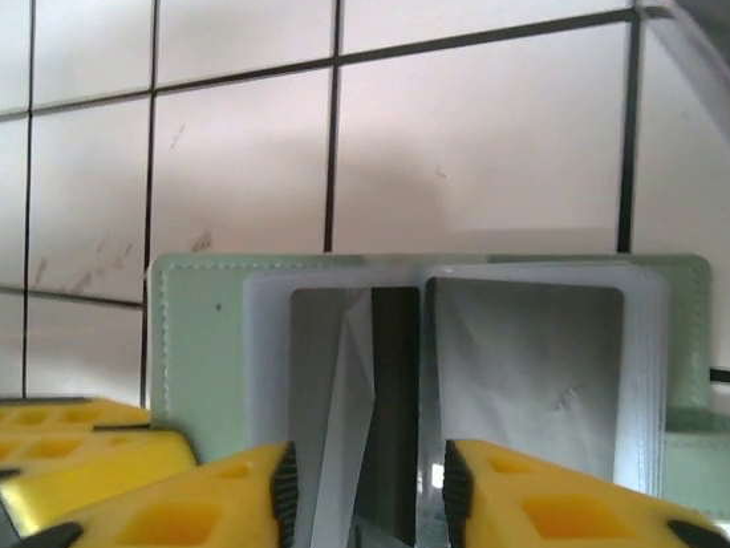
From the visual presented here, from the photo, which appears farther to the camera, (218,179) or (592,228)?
(218,179)

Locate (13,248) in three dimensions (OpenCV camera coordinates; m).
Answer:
(-0.202, -0.014, 0.296)

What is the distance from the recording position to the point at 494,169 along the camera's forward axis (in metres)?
0.167

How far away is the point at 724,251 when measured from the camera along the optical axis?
139mm

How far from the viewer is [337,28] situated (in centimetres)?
19.5

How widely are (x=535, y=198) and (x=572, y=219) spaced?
1.3 centimetres

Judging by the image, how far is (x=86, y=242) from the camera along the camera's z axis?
0.265 meters

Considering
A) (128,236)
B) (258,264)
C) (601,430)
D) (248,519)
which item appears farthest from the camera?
(128,236)

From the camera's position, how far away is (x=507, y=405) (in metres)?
0.157

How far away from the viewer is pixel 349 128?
0.631ft

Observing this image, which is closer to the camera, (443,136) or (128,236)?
(443,136)

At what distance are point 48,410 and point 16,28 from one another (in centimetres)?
26.2

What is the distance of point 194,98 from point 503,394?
17.8 centimetres

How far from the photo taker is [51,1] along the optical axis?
280mm

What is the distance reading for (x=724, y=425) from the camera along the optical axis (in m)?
0.138

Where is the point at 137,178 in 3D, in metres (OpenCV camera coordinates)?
(-0.108, -0.045, 0.247)

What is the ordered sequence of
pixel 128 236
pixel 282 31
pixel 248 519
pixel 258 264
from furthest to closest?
pixel 128 236 → pixel 282 31 → pixel 258 264 → pixel 248 519

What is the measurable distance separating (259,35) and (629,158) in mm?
148

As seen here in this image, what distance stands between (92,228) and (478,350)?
207 mm

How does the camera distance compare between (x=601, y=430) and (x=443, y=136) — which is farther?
(x=443, y=136)

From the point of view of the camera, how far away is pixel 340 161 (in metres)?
0.194

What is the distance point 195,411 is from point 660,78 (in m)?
0.153

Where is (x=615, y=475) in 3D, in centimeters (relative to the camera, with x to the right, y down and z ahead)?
(6.9, 5.6, 14.4)
